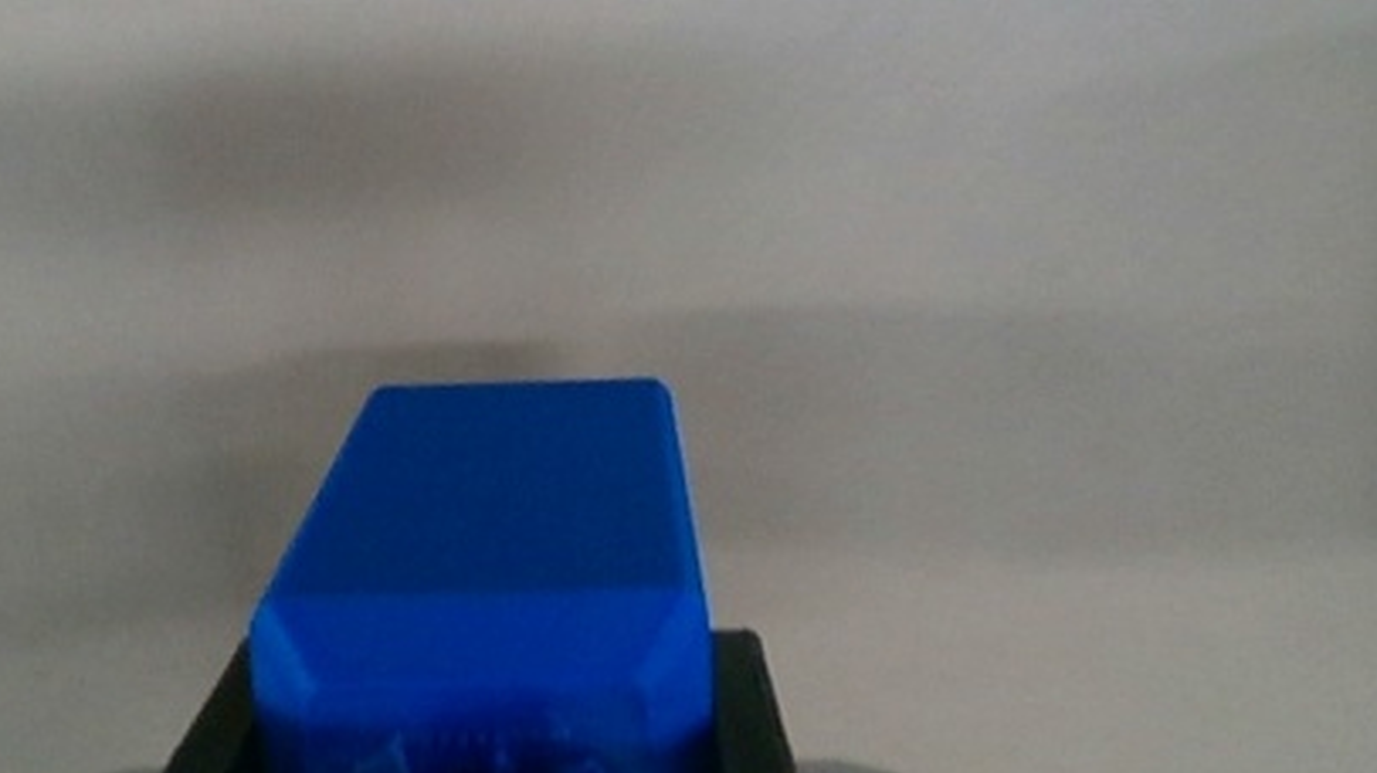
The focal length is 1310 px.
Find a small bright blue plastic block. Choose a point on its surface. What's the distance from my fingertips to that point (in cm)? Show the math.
Where the fingertips would meet: at (509, 665), depth ~ 15.5 cm
Small bright blue plastic block: at (483, 628), depth ~ 12.7 cm
Forward = object depth - fingertip depth = 12.7 - 15.5 = -2.8 cm
Right of the fingertips ~ -0.1 cm
Down from the fingertips ~ -1.3 cm
Straight-line distance = sqrt(forward**2 + right**2 + down**2) = sqrt((-2.8)**2 + (-0.1)**2 + (-1.3)**2) = 3.1 cm
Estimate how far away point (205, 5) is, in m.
0.24
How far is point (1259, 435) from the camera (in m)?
0.26
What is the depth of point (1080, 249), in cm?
24.8
